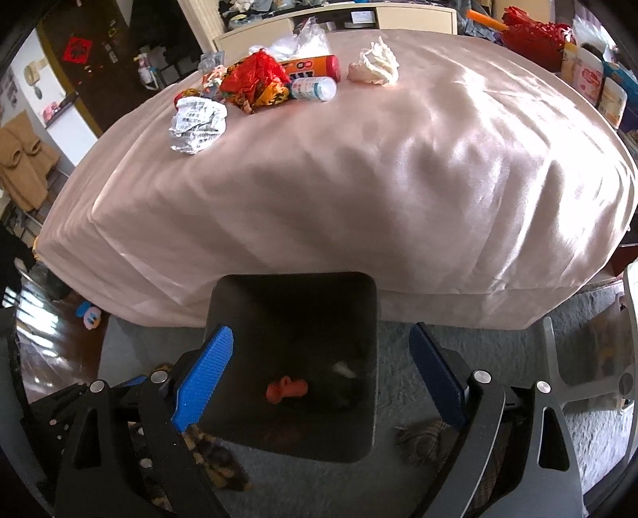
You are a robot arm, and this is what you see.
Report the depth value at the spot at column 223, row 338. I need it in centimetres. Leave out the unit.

10.2

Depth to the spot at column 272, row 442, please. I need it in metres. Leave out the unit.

0.181

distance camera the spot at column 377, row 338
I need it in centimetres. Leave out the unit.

21.4

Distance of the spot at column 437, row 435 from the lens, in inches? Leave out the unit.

12.2

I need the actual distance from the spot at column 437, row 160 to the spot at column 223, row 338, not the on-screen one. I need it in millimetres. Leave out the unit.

142

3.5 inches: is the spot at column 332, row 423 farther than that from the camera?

yes

